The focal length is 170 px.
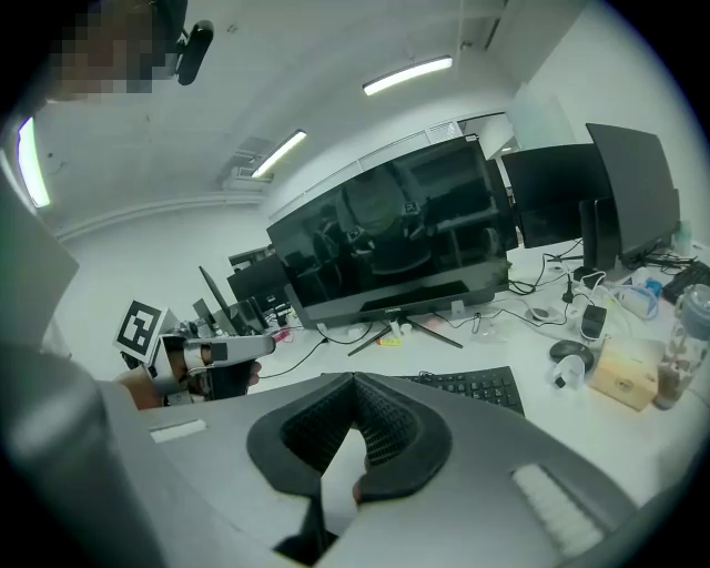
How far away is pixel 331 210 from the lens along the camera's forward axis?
15.94 inches

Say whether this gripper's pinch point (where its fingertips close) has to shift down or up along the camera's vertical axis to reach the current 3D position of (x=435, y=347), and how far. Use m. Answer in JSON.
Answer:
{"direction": "down", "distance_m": 0.109}

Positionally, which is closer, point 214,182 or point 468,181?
point 468,181

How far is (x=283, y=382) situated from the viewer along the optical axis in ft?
1.603

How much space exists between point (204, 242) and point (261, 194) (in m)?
1.640

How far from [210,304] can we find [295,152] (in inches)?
129.46

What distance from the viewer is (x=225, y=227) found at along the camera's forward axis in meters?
2.810

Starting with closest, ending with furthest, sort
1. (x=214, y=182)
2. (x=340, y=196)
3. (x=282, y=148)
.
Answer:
1. (x=340, y=196)
2. (x=282, y=148)
3. (x=214, y=182)

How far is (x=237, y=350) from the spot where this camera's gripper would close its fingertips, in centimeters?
13.6

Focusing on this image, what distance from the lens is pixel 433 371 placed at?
1.120 feet

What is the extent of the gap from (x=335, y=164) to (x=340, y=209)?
302.6cm

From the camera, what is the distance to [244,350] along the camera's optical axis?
0.164 metres

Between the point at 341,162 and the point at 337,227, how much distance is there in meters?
3.006

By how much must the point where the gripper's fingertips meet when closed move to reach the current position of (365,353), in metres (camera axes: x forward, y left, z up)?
(0.395, -0.039, -0.155)

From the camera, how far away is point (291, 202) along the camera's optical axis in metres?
3.191

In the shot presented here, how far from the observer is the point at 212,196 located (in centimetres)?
233.1

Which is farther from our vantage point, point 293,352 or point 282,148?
point 282,148

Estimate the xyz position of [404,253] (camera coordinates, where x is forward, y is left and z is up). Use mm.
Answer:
(389, -118, 80)

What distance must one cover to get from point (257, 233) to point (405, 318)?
157.22 inches

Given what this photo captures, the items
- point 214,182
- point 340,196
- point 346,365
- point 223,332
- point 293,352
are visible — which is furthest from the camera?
point 214,182

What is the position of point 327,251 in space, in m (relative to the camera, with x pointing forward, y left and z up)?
(0.455, 0.076, 0.098)

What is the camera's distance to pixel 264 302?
1151 millimetres

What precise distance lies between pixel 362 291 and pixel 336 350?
0.251 m

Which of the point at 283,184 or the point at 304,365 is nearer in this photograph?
the point at 304,365

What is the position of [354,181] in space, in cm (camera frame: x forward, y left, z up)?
(35.9, 0.2, 25.0)

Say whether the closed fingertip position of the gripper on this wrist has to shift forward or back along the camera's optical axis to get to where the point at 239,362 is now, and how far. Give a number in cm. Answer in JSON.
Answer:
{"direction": "forward", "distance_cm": 5.0}

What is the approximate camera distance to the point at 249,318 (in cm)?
98.7
